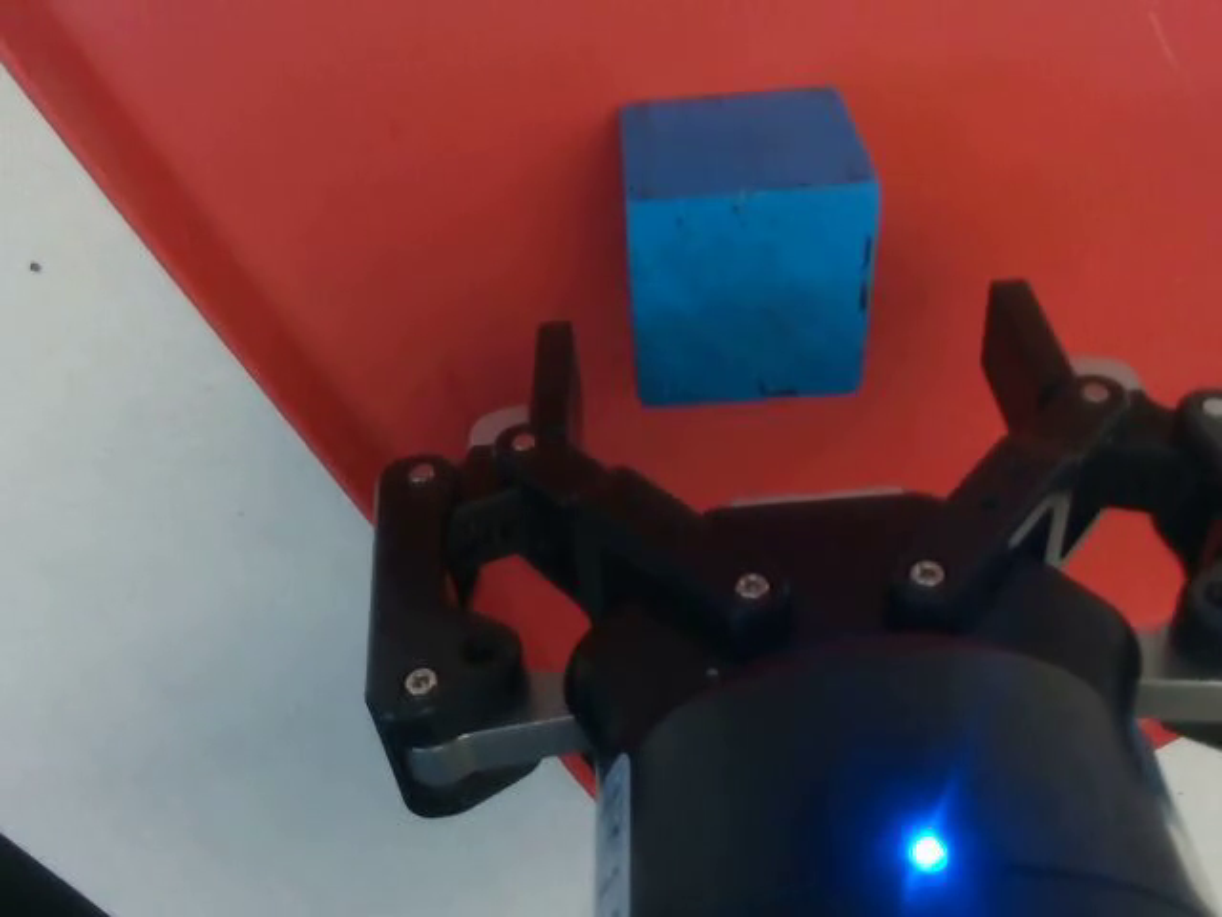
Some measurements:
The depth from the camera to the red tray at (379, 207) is 273 millimeters.
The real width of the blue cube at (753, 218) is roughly 47 millimeters.
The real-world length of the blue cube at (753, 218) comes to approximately 66 millimeters.
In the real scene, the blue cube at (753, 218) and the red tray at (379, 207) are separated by 98 millimeters, point to point.
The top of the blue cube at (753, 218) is 55 millimeters above the table.
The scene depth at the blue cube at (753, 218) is 220 millimeters.
